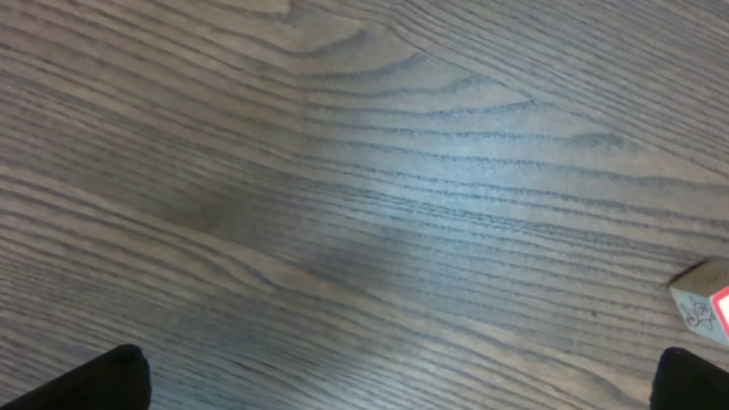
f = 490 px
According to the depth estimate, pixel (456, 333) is 24.9 centimeters from the camera.
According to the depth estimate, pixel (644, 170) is 25.3 centimeters from the camera.
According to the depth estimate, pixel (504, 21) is 24.6 centimeters from the camera.
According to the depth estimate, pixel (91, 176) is 23.7 centimeters from the camera.
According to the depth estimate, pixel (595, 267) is 25.3 centimeters from the camera.
